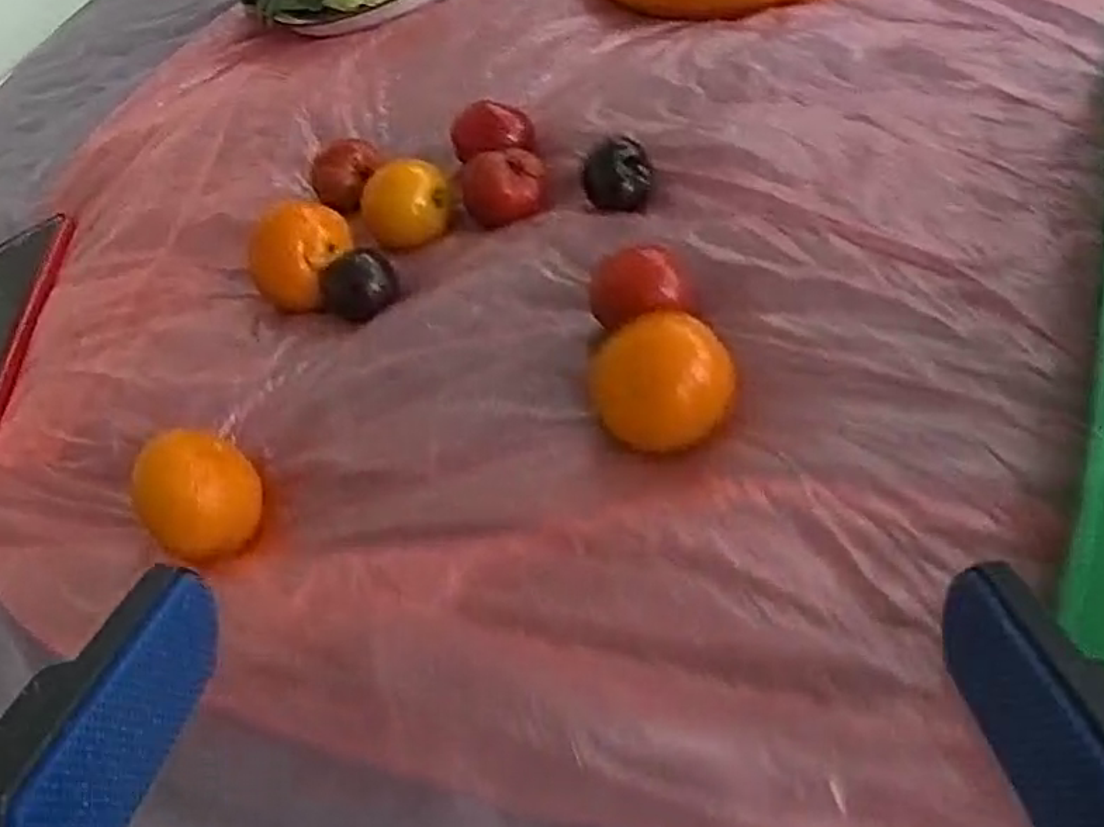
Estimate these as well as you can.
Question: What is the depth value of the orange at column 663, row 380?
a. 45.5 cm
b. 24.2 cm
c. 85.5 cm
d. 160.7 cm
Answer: b. 24.2 cm

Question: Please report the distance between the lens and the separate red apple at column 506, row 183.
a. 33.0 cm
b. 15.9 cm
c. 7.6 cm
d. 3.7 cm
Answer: a. 33.0 cm

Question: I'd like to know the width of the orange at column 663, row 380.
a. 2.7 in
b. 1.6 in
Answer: b. 1.6 in

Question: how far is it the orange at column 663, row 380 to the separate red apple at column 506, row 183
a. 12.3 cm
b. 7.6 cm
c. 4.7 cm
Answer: a. 12.3 cm

